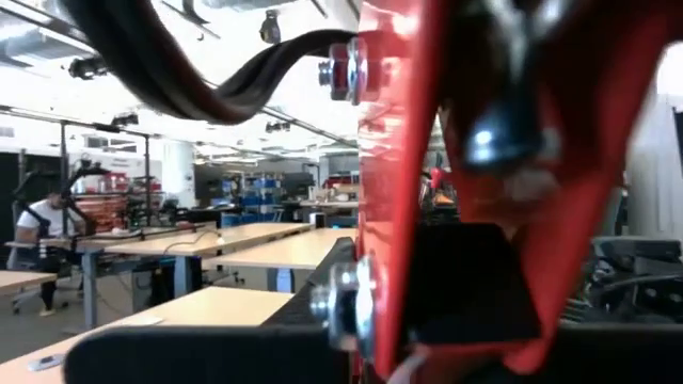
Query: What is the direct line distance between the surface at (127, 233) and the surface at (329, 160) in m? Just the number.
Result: 2.5
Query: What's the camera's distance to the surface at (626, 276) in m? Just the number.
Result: 0.4
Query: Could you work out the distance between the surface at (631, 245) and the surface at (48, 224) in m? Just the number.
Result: 3.8
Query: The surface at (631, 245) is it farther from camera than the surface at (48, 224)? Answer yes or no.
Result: no
